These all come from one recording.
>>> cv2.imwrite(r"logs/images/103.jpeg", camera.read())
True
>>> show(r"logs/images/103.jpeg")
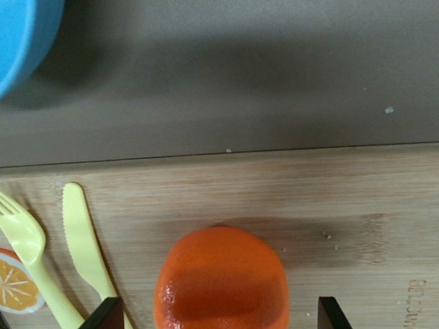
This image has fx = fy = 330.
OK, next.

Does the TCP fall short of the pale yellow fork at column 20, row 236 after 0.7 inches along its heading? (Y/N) Y
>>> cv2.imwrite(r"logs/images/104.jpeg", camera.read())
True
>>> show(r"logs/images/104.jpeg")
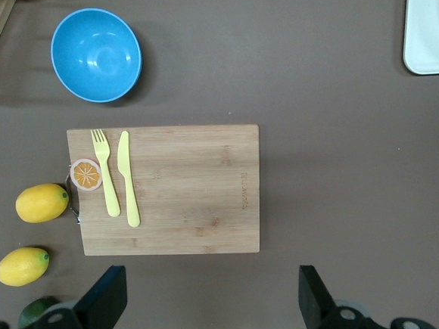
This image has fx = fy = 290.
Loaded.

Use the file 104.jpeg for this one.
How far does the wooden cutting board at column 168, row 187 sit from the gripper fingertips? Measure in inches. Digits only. 14.5
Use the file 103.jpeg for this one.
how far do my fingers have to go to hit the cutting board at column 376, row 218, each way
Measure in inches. 3.3 right / 1.5 up / 0.9 forward
